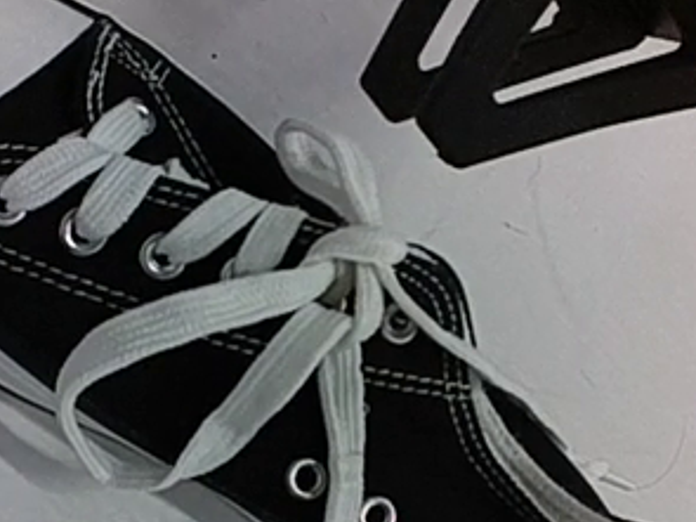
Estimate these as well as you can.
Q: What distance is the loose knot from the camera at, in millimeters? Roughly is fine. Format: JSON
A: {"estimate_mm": 159}
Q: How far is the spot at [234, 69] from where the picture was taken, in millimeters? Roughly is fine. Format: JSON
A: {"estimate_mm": 236}
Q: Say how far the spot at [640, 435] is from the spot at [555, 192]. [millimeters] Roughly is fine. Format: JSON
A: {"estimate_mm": 92}
